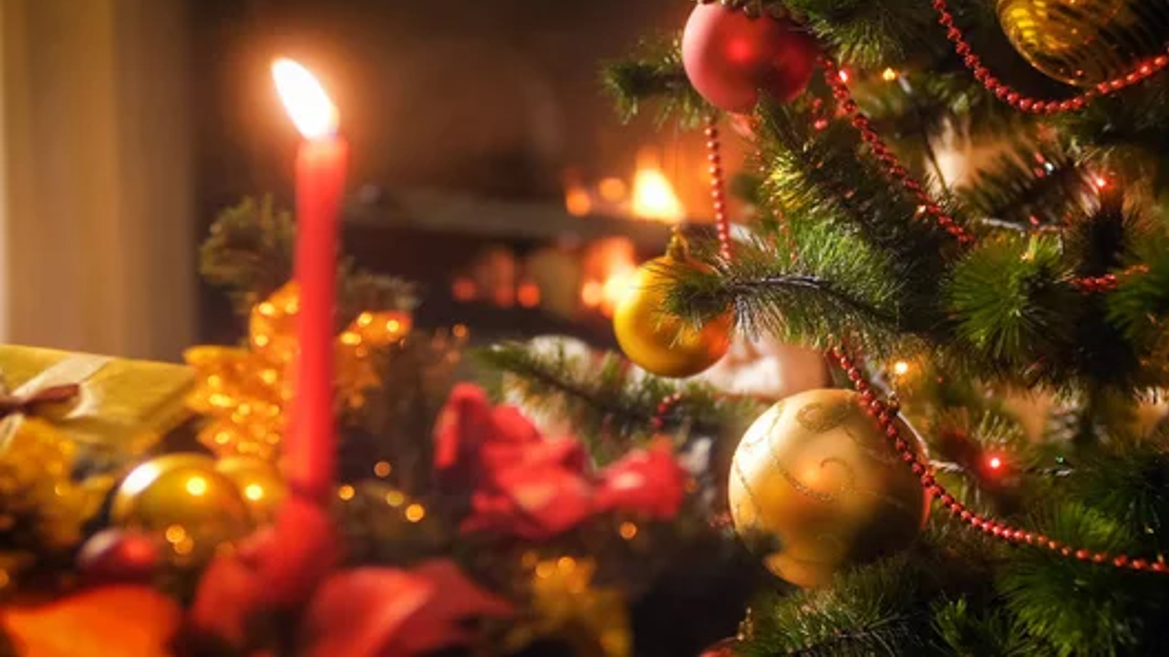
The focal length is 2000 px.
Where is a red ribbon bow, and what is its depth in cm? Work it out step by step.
Position in the image: (543, 472)
Endpoints: (435, 447), (680, 503)
Size in the image = √((680 − 435)² + (503 − 447)²) = 251 px
True size ≈ 10.6 cm
Depth = focal length × true size / size in the image = 2000 × 10.6 / 251 = 84.5 cm
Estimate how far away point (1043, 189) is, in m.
1.133
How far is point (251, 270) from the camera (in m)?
1.113
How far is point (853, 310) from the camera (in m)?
0.940
